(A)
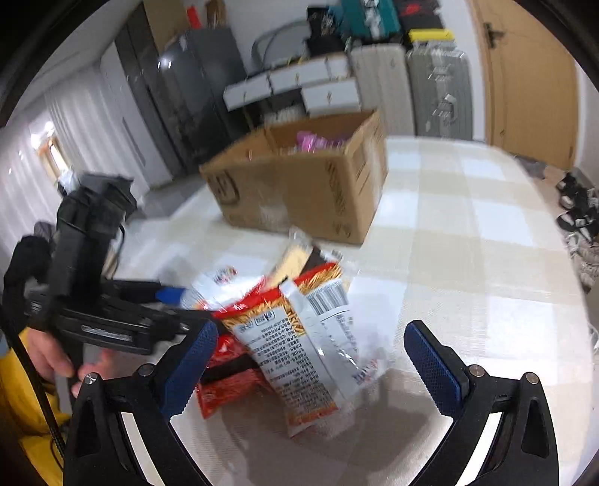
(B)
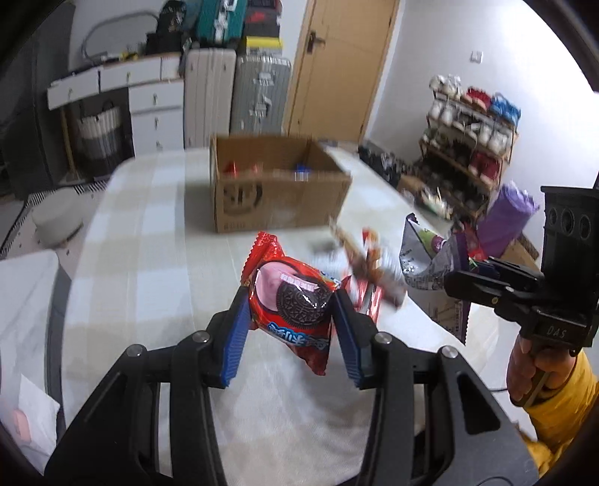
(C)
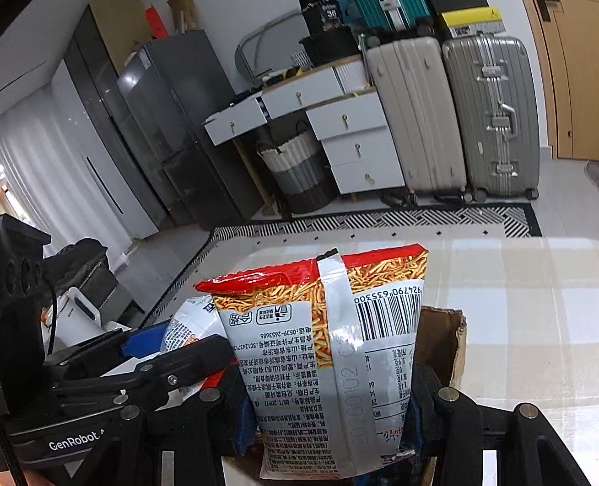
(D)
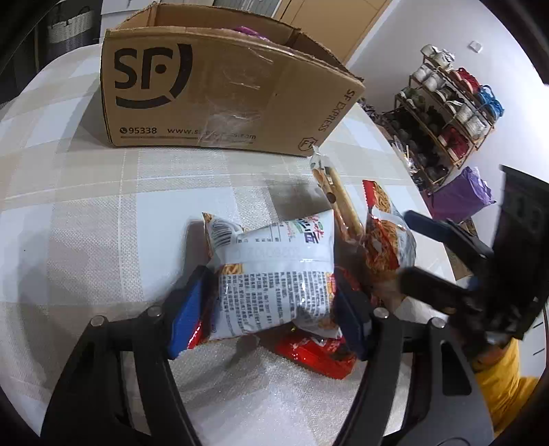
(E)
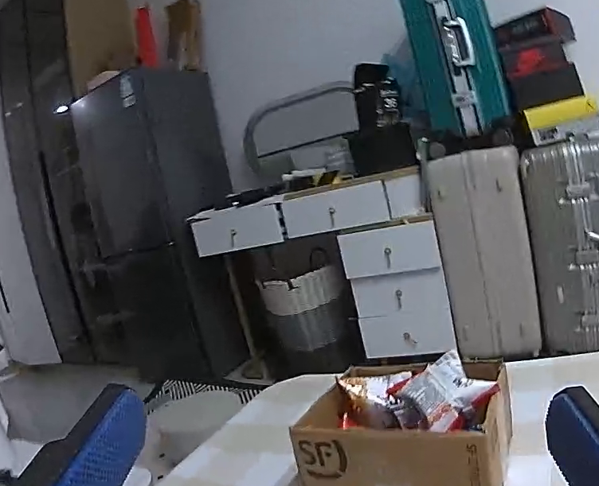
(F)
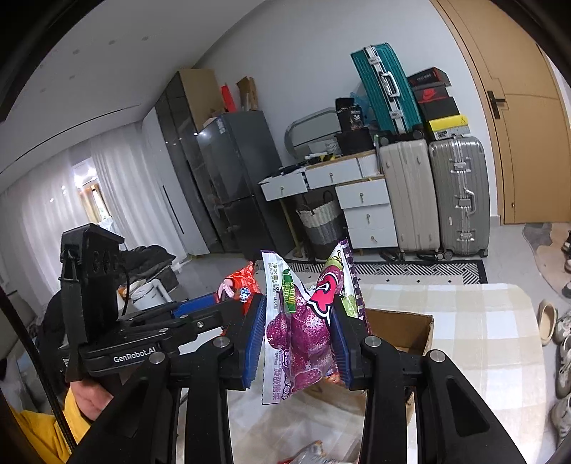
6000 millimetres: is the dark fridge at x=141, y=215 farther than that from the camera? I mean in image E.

Nope

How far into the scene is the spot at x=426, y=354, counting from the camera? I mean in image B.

68 millimetres.

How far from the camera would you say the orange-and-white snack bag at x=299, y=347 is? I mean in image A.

The camera is 119 millimetres from the orange-and-white snack bag at x=299, y=347.

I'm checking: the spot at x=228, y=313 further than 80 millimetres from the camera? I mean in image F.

Yep

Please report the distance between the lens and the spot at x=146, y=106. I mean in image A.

It's about 1827 millimetres away.

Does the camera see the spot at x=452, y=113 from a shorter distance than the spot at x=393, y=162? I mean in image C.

Yep

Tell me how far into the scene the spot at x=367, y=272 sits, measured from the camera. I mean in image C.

Its depth is about 83 millimetres.

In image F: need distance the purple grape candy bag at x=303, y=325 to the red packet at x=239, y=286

89 millimetres

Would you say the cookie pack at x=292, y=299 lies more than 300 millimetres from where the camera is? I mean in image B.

Nope

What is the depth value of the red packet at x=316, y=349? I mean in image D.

103 millimetres.

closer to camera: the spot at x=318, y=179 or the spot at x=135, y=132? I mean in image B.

That would be the spot at x=318, y=179.

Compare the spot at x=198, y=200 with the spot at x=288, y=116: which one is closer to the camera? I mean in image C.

Looks like the spot at x=288, y=116.

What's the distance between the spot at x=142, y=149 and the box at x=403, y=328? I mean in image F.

4297 millimetres

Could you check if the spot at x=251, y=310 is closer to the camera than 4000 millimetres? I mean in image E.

Yep

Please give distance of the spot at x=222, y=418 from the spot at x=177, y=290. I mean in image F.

Roughly 2161 millimetres.

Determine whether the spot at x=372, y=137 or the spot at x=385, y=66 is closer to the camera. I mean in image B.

Pretty sure it's the spot at x=385, y=66.

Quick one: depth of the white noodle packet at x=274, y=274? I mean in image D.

I'd estimate 97 millimetres.

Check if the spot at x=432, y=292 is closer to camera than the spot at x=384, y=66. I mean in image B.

Yep

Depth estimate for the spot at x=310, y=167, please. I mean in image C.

I'd say 1696 millimetres.

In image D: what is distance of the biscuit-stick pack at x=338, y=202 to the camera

Roughly 150 millimetres.

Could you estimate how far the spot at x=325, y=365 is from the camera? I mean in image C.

Depth: 76 millimetres.

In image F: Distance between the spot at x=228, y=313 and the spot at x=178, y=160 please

Around 3205 millimetres, point to point.

